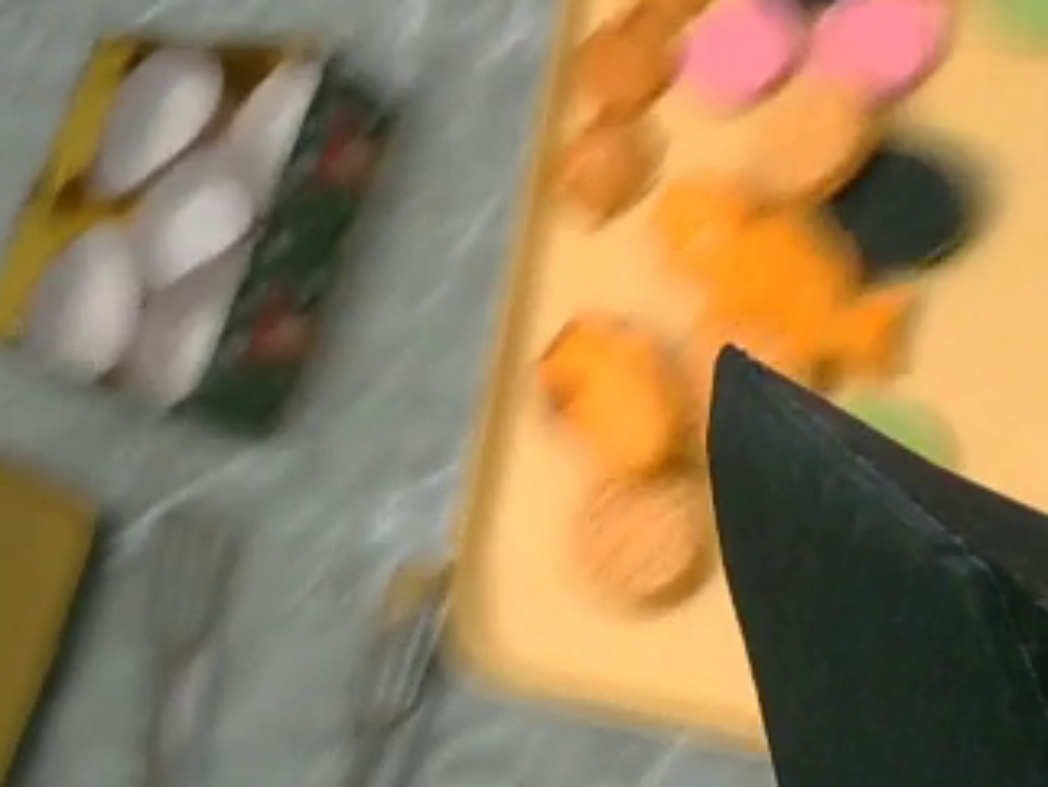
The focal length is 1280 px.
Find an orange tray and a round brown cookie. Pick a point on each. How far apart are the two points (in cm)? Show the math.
Orange tray: pixel (1046, 346), depth: about 37.2 cm
Round brown cookie: pixel (639, 538), depth: about 41.2 cm
Difference across the image: about 12.9 cm
Depth difference = 41.2 - 37.2 = 4.0 cm
Straight-line distance = sqrt(difference across the image^2 + depth difference^2) = sqrt(12.9^2 + 4.0^2) = 13.5 cm
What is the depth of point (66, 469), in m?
0.605
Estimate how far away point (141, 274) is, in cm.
61.7
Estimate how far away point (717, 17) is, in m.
0.475
